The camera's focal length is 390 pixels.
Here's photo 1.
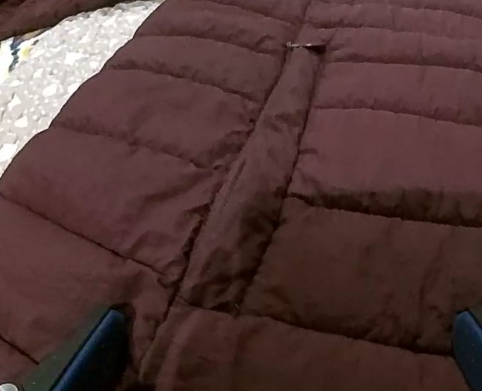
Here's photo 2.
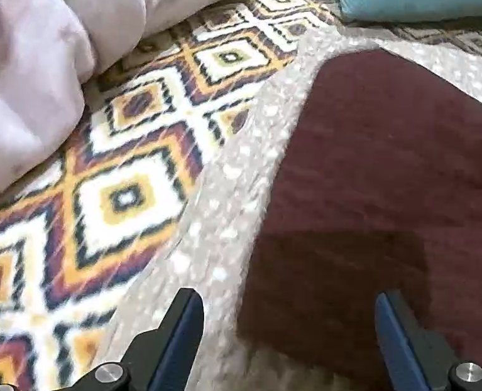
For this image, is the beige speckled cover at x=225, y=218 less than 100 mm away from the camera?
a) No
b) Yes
a
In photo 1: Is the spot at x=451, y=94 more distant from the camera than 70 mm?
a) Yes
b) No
a
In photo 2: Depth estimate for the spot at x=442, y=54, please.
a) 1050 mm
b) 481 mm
b
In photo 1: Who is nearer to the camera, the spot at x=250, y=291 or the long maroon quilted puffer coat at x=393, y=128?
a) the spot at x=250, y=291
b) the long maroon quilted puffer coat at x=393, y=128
a
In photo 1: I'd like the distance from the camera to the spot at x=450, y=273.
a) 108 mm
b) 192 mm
a
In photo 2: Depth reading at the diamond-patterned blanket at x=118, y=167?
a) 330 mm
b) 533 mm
a
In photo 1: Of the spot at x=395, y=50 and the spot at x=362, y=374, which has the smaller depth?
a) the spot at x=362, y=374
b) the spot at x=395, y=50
a
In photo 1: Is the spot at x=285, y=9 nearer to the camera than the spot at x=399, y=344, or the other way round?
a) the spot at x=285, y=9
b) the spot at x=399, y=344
b
